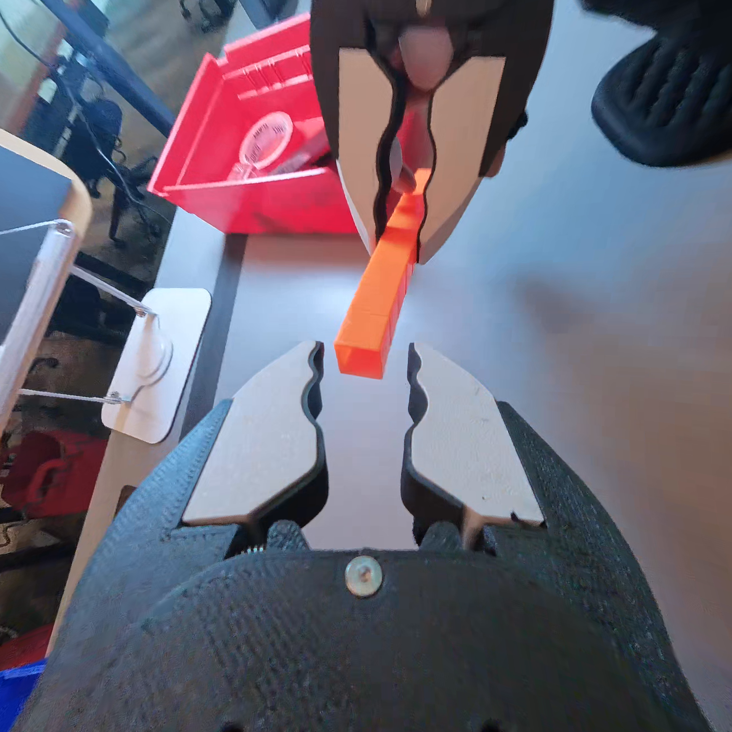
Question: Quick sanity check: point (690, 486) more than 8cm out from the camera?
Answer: Yep

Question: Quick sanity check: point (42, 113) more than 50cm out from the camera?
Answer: Yep

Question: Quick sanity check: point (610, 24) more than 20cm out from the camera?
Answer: Yep

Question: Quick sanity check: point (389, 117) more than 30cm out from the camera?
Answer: Nope

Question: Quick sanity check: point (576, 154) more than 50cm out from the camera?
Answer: Nope

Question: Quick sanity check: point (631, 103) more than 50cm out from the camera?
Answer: Nope

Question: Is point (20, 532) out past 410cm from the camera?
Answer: Nope

